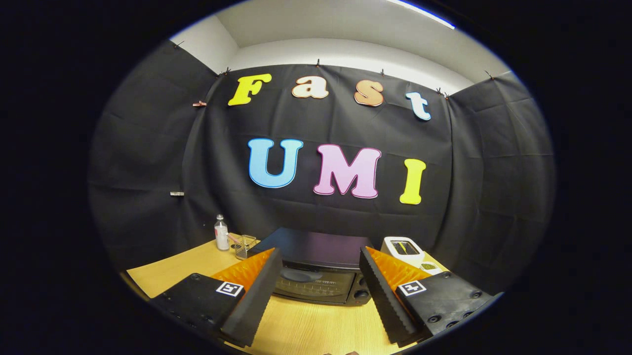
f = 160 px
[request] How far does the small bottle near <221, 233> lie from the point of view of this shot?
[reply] 53.5 centimeters
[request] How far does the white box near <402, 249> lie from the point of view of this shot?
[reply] 45.7 centimeters
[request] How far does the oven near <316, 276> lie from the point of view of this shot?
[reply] 29.6 centimeters
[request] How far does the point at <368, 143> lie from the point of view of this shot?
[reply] 87.9 centimeters
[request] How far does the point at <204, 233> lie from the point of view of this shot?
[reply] 79.8 centimeters
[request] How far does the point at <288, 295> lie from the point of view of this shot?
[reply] 32.3 centimeters
